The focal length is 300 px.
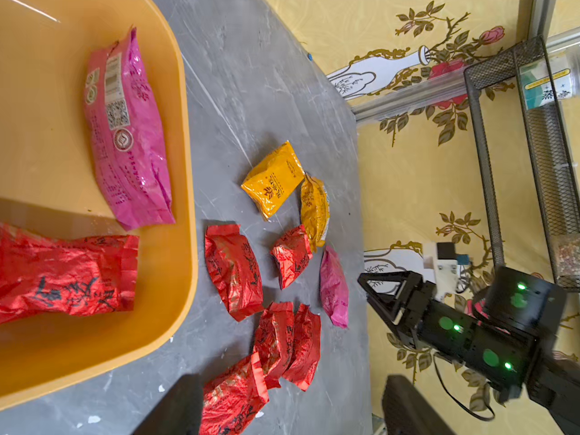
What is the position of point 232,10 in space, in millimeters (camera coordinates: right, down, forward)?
(-81, -273, 427)

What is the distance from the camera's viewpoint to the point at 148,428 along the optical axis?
0.070 metres

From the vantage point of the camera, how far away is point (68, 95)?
231mm

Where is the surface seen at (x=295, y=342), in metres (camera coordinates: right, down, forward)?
(0.008, 0.161, 0.415)

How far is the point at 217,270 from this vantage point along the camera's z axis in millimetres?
321

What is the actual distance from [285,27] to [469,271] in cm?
61.5

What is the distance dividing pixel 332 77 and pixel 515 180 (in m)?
0.461

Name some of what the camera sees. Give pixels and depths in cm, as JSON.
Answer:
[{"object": "storage box", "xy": [180, 257], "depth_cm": 23.7}]

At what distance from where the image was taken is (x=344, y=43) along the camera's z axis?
64.3 cm

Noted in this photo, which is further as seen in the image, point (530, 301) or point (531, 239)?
point (531, 239)

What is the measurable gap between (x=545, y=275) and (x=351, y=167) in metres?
0.445

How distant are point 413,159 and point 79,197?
29.33 inches

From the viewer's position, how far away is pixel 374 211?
81.4cm

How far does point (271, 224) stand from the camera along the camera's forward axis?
0.435 meters

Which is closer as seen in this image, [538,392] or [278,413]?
[538,392]

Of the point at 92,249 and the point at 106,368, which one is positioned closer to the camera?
the point at 106,368

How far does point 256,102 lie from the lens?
44.7cm

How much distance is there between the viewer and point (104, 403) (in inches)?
8.88
